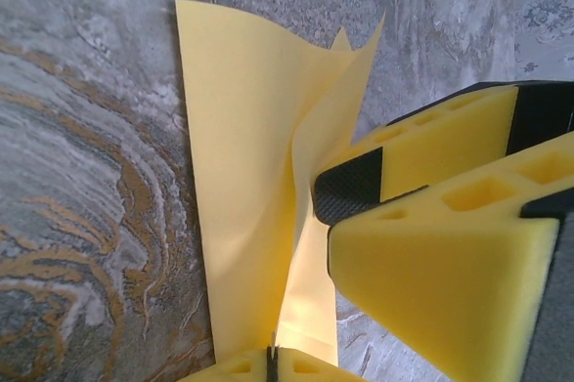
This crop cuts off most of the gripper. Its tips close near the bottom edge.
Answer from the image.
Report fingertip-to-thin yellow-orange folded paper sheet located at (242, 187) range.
2 inches.
